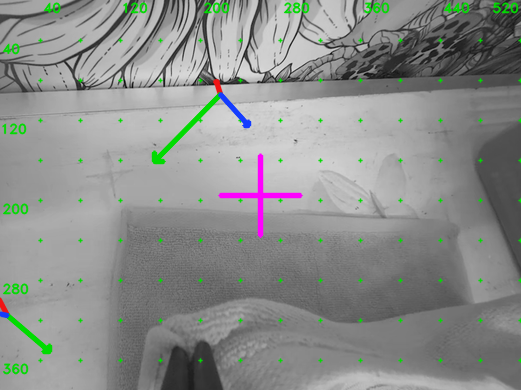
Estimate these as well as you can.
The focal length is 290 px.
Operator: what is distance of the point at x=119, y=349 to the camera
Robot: Close to 175 millimetres.
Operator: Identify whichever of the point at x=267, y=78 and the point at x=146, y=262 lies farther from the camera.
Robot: Farther: the point at x=267, y=78
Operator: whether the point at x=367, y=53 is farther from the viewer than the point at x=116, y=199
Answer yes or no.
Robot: Yes
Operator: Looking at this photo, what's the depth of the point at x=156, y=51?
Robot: Somewhere near 225 millimetres.
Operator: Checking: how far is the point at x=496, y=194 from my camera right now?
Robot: That's 376 millimetres.
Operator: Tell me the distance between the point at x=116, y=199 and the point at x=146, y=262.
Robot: Looks like 50 millimetres.
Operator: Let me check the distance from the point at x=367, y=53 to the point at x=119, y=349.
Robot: That's roughly 353 millimetres.
